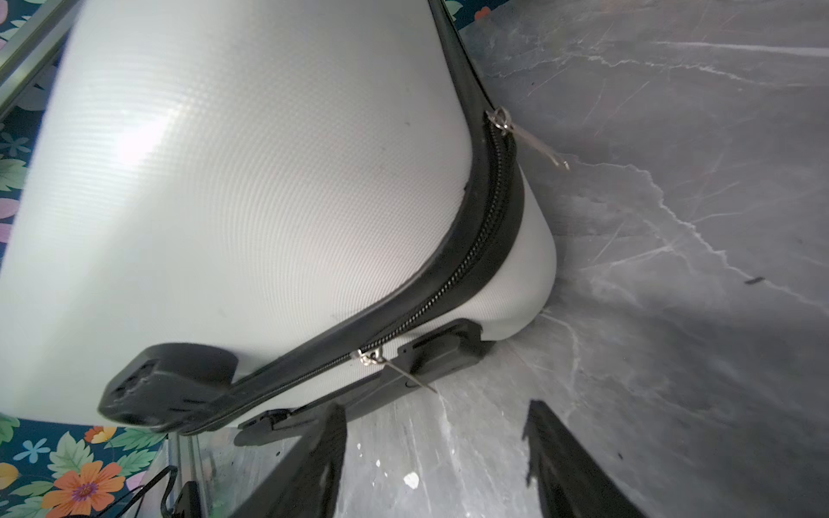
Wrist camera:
Operator: you're the gripper. is the small white scrap at (412, 481) less than 30 cm from your fingertips?
[1] Yes
[2] No
Robot: [1]
Operator: how far is the hand from the small zip slider at (499, 117) at the finger tips
[1] 10.9 cm
[2] 16.4 cm
Robot: [1]
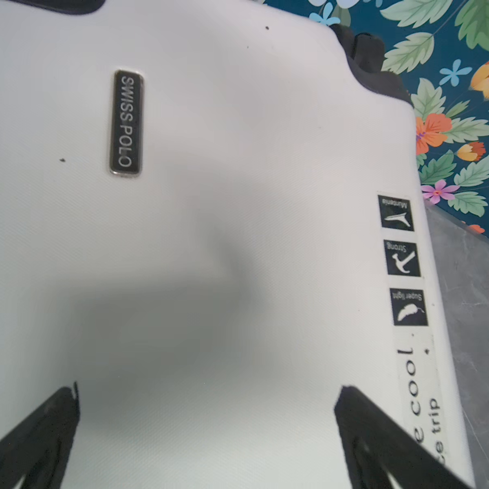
Operator: you're the gripper. is the suitcase at (178, 250) less than 3 cm from your fingertips?
[1] No
[2] Yes
Robot: [1]
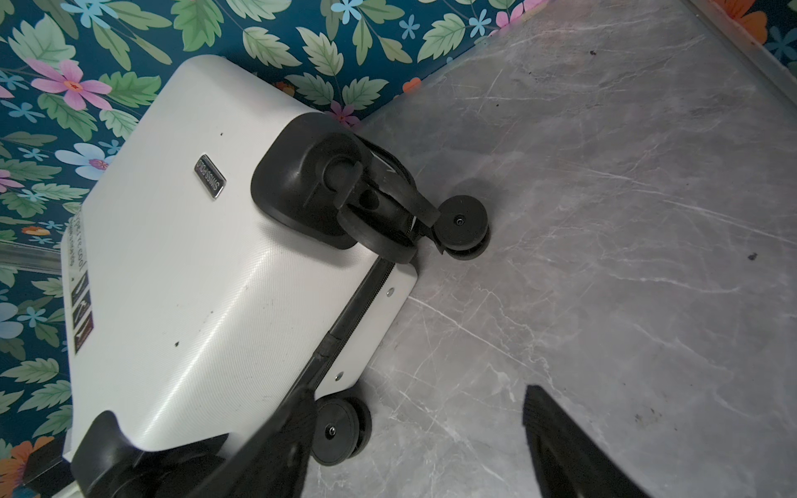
Operator: you're the gripper. is the black wheel disc at (336, 436) less than 50 cm from your fingertips?
[1] Yes
[2] No
Robot: [1]
